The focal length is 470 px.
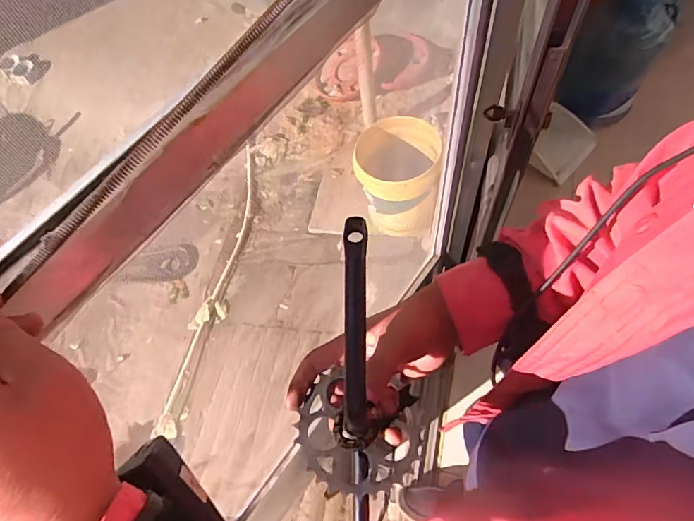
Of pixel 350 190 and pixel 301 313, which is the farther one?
pixel 350 190

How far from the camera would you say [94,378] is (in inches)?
73.53

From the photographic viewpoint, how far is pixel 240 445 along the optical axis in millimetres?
1641

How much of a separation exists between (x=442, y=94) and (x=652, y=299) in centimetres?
193.4

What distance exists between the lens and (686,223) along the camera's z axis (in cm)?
21.1

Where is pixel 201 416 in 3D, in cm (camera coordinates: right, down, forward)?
(-53.5, 57.3, 169.9)

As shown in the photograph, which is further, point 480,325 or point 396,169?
point 396,169

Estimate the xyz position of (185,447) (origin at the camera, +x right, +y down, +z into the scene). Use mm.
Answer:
(-566, 653, 1622)

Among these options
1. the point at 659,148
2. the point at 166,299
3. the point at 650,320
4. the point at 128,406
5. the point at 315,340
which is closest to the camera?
the point at 650,320

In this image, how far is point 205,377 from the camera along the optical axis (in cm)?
176.5

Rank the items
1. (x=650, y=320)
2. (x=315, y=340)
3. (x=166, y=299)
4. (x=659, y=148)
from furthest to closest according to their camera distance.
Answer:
(x=166, y=299) → (x=315, y=340) → (x=659, y=148) → (x=650, y=320)

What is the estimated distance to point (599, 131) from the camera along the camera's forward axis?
1563mm

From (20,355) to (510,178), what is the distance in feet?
1.743

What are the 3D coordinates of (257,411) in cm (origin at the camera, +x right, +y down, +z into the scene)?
(-33.2, 55.6, 170.7)

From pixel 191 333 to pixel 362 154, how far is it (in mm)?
1006

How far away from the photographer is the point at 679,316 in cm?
21.2

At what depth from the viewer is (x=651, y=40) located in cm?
128.0

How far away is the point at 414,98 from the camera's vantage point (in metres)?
2.128

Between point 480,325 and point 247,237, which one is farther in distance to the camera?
point 247,237

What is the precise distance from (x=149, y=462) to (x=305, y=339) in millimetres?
1452

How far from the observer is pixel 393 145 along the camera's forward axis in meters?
1.661

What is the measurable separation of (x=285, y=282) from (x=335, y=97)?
0.885 metres

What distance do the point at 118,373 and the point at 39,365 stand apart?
186.4 cm
